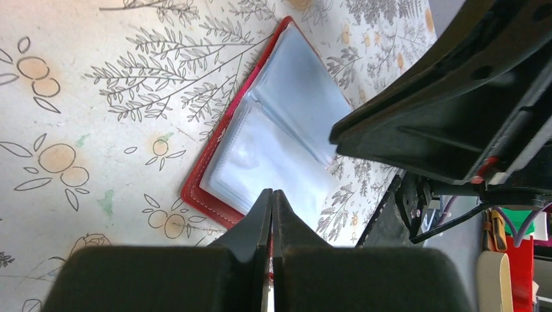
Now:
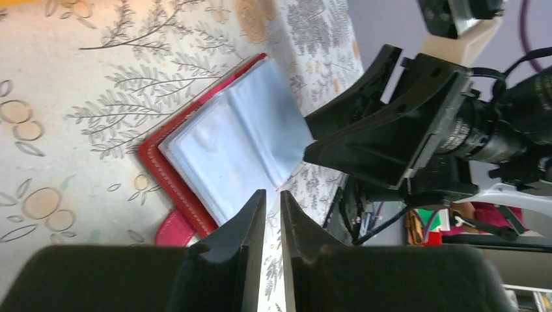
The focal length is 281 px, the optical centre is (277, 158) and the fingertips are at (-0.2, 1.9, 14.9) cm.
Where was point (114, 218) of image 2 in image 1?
[130, 181]
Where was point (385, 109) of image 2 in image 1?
[454, 74]
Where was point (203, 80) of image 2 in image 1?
[234, 46]
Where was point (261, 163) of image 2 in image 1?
[299, 141]
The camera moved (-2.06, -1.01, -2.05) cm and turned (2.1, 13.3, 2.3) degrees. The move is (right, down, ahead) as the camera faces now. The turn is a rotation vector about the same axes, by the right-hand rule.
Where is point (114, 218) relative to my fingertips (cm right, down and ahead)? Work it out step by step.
Same point in image 1: (130, 181)
Lens distortion: small
Corrected for the turn = (130, 181) rotated by (-2.1, -13.3, -2.3) degrees = (34, 205)
Parallax in x = 34 - 114 = -80 px
Pixels from centre = 34 - 277 = -243 px
Depth = (focal length * move right - pixels from centre * move ahead) / parallax = (281 * (-2.06) - (-243) * (-2.05)) / (-80) = (-578.86 - 498.15) / (-80) = -1077.01 / (-80) = 13.5 cm
Right of the camera = (x - centre x) * depth / focal length = (114 - 277) * 13.5 / 281 = -7.8 cm
Down from the camera = (y - centre y) * depth / focal length = (218 - 158) * 13.5 / 281 = 2.9 cm
From the fingertips = (right, down, depth) - fingertips = (-7.8, 2.9, 13.5) - (-0.2, 1.9, 14.9) = (-7.6, 1.0, -1.4) cm
Would the fingertips close on that exact spot? no
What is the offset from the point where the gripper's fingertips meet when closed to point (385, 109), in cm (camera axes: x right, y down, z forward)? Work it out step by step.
Same point in image 1: (454, 74)
Lens distortion: small
Corrected for the turn = (454, 74) rotated by (-2.1, -13.3, -2.3) degrees = (369, 88)
Parallax in y = 88 - 109 = -21 px
Pixels from centre = 88 - 158 = -70 px
Depth = (focal length * move down - pixels from centre * move ahead) / parallax = (281 * (-1.01) - (-70) * (-2.05)) / (-21) = (-283.81 - 143.5) / (-21) = -427.31 / (-21) = 20.3 cm
Right of the camera = (x - centre x) * depth / focal length = (385 - 277) * 20.3 / 281 = 7.8 cm
Down from the camera = (y - centre y) * depth / focal length = (109 - 158) * 20.3 / 281 = -3.5 cm
From the fingertips = (right, down, depth) - fingertips = (7.8, -3.5, 20.3) - (-0.2, 1.9, 14.9) = (8.0, -5.4, 5.4) cm
Would the fingertips close on that exact spot? no
